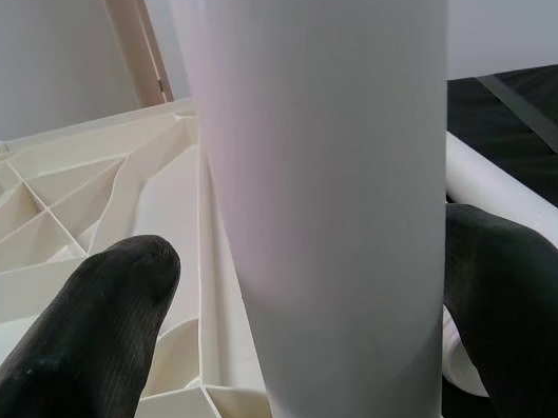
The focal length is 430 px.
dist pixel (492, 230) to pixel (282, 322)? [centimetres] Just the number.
4.0

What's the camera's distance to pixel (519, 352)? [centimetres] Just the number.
6.7

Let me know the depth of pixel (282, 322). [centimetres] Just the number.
7.4

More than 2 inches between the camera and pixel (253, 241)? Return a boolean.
true

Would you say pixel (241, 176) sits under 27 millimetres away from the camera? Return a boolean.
false

